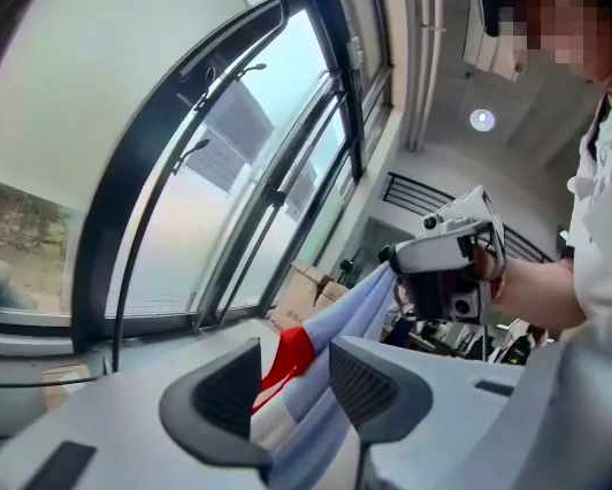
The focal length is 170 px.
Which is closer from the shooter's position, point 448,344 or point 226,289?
point 226,289

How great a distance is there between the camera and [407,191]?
3805 mm

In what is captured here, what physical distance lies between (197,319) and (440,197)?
16.193ft

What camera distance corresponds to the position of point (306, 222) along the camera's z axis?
1.885 meters

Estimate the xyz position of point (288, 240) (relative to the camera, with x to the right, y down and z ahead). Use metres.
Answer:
(-0.184, -0.043, 1.789)

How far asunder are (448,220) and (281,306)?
182.1 centimetres

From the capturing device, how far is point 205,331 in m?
1.101

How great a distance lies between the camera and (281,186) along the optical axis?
4.172 feet

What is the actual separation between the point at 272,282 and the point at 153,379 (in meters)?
1.383

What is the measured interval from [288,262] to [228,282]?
30.39 inches

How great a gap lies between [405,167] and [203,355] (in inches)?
204.11

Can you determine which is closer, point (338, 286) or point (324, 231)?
point (338, 286)

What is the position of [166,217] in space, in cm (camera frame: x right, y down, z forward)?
(-65.5, -13.5, 67.8)

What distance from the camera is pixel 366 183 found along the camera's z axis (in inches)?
111.61

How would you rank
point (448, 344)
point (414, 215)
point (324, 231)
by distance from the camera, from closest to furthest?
point (324, 231) → point (414, 215) → point (448, 344)

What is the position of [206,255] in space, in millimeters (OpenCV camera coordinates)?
(-618, 64, 985)

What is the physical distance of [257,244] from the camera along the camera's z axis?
125.0cm

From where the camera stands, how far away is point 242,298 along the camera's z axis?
4.940 ft

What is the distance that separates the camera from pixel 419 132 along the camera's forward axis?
3.505 metres

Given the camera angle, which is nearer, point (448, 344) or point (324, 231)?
point (324, 231)

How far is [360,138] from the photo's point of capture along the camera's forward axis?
2.073 meters

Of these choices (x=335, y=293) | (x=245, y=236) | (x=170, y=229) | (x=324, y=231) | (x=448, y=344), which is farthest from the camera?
(x=448, y=344)

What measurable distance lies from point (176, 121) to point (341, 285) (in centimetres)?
171.8
